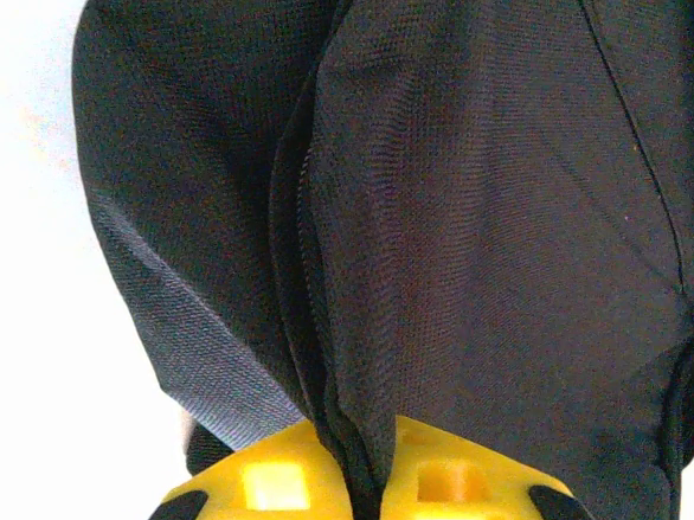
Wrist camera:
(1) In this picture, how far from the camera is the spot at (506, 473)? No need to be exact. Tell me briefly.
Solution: Looking through the camera, the spot at (506, 473) is about 7 cm away.
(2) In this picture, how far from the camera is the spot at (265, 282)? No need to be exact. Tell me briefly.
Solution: Looking through the camera, the spot at (265, 282) is about 10 cm away.
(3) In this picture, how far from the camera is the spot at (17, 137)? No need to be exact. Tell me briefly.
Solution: Looking through the camera, the spot at (17, 137) is about 10 cm away.
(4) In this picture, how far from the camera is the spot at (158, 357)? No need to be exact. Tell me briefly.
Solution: Looking through the camera, the spot at (158, 357) is about 11 cm away.
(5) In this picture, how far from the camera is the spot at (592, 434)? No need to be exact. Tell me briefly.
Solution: Looking through the camera, the spot at (592, 434) is about 22 cm away.
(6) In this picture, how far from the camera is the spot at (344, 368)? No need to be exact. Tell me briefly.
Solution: Looking through the camera, the spot at (344, 368) is about 8 cm away.
